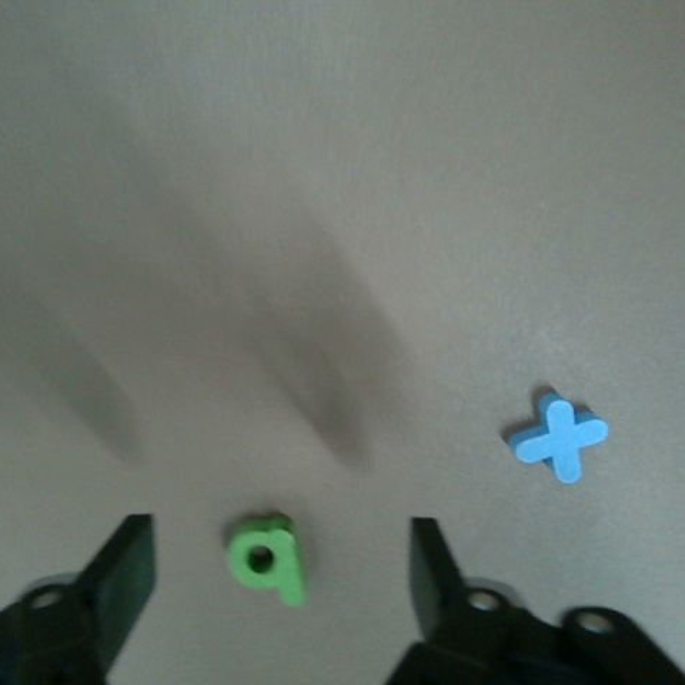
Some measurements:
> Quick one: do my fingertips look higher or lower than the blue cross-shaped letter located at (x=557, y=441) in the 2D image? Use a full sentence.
The fingertips are lower in the 2D image.
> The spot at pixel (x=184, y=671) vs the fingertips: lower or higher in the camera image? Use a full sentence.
The spot at pixel (x=184, y=671) is lower in the camera image.
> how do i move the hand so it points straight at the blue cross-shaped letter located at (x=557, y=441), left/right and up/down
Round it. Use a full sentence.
The planar move that aligns the end effector with the blue cross-shaped letter located at (x=557, y=441) is 3 inches right and 1 inch up.
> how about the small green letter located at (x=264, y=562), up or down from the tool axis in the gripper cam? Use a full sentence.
In this camera frame, the fingers aim at the small green letter located at (x=264, y=562) once they move down.
